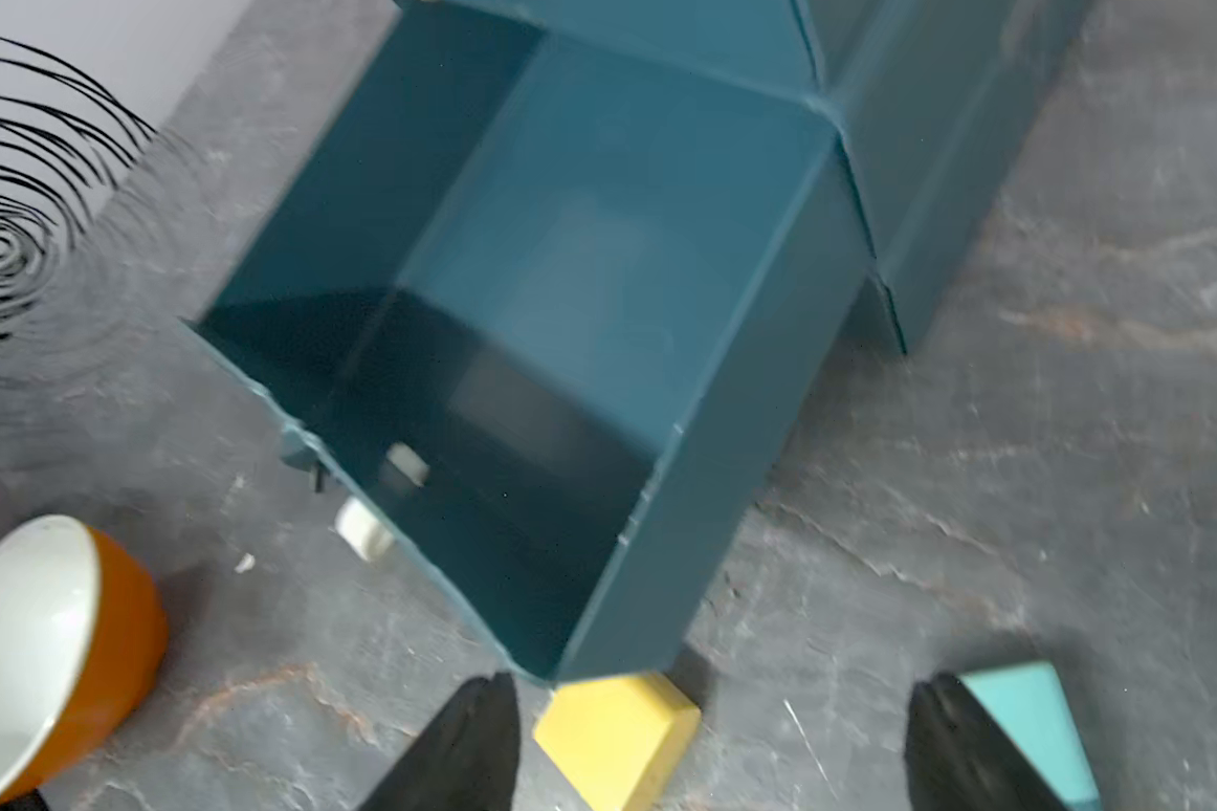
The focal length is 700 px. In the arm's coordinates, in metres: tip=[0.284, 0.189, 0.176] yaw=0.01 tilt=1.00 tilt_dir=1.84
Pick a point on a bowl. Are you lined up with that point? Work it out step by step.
Bowl: at (40, 661)
Going straight down, the gripper lands at: (900, 710)
Gap right in the image: about -0.423 m
Gap up in the image: about 0.016 m
Image right, in the arm's axes = (cos(yaw), sin(yaw)) = (cos(0.01), sin(0.01)) = (1.000, 0.010)
Image up, in the arm's axes = (-sin(yaw), cos(yaw)) = (-0.010, 1.000)
Move = gap right * image right + gap up * image up = -0.423 * (1.000, 0.010) + 0.016 * (-0.010, 1.000) = (-0.423, 0.012) m
Goal = tip + move = (0.284, 0.189) + (-0.423, 0.012) = (-0.139, 0.201) m
Length of the move = sqrt((-0.423)^2 + 0.012^2) = 0.423 m
Lined up (within 0.02 m)? 0.423 >= 0.02, so no
